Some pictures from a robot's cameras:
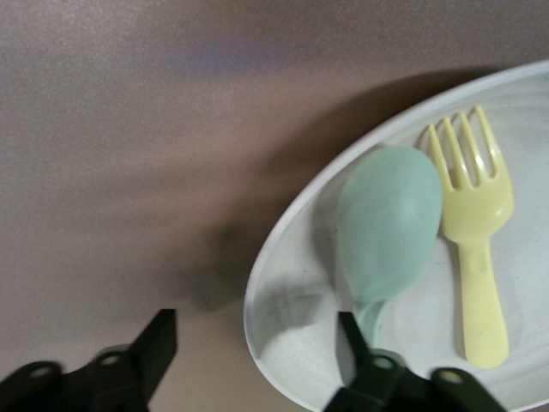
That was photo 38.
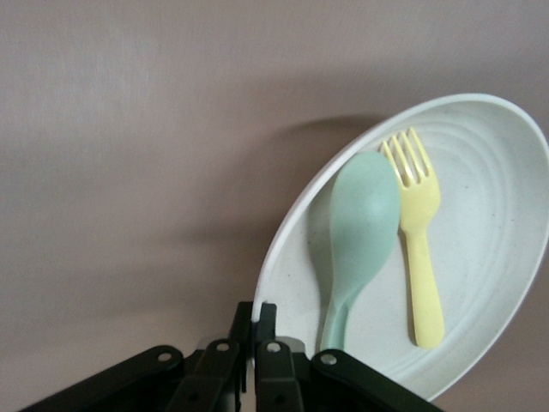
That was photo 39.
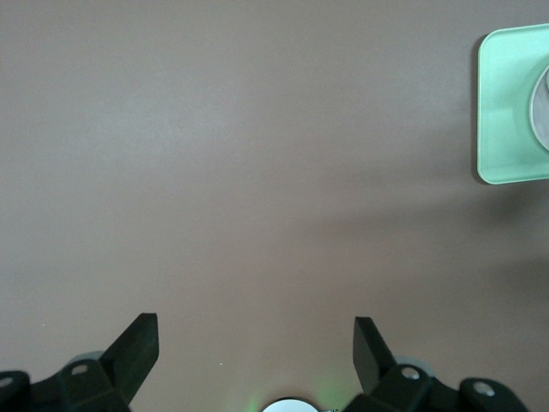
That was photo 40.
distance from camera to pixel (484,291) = 66.3 cm.
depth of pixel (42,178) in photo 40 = 61.2 cm.
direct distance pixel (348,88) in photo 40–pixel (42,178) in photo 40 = 58.3 cm.
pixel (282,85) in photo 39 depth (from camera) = 19.0 cm.
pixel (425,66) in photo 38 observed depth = 11.0 cm.
